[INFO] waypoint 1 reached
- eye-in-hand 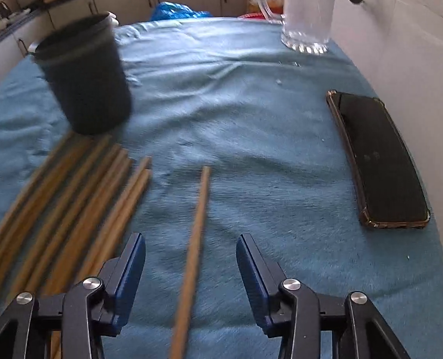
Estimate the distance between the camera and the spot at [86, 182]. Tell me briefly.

Approximately 6.8 inches.

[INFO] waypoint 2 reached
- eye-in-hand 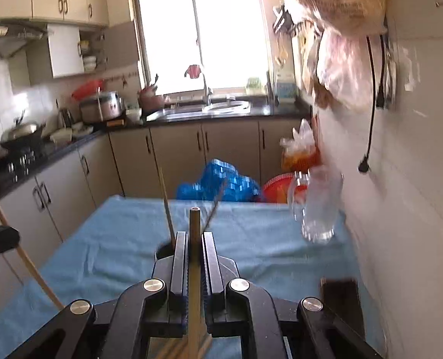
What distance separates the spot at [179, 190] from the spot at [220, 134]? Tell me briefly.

About 25.9 inches.

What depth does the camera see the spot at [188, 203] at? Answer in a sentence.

The depth is 26.6 inches.

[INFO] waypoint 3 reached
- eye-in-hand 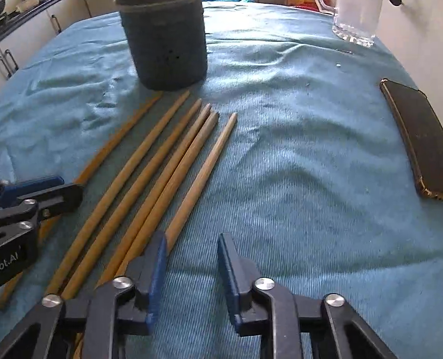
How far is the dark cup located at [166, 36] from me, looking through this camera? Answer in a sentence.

Its depth is about 6.5 inches.

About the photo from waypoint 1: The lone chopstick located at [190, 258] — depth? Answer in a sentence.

I'd estimate 5.5 inches.

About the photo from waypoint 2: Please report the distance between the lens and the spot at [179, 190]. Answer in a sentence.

I'd say 38.0 inches.

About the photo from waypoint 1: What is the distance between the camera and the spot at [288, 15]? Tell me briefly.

Approximately 11.3 inches.

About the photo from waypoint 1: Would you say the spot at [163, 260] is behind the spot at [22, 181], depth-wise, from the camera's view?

no

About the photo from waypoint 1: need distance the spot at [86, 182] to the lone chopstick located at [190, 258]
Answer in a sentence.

My estimate is 4.3 inches.

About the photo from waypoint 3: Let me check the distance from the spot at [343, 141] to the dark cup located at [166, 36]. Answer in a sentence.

I get 6.7 inches.

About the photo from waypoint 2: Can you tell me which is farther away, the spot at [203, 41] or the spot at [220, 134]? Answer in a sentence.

That would be the spot at [203, 41].

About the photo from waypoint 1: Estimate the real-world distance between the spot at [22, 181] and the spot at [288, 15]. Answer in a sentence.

I'd say 16.2 inches.

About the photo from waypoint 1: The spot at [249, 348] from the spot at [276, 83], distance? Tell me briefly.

Roughly 10.0 inches in a straight line.

